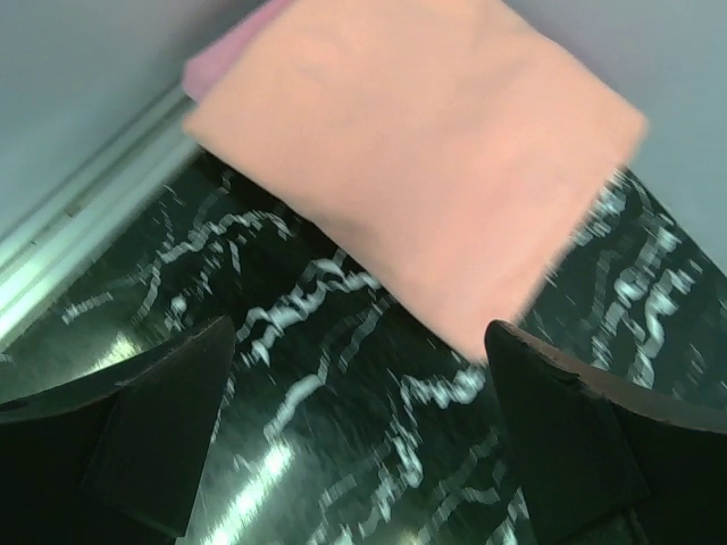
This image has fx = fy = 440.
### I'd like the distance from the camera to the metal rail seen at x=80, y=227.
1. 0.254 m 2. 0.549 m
1.

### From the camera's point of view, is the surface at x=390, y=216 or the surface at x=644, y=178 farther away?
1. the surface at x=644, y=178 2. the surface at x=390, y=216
1.

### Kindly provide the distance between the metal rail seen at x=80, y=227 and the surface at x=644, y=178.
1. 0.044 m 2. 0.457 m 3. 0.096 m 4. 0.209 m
2.

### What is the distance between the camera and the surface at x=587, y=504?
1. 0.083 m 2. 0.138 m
1.

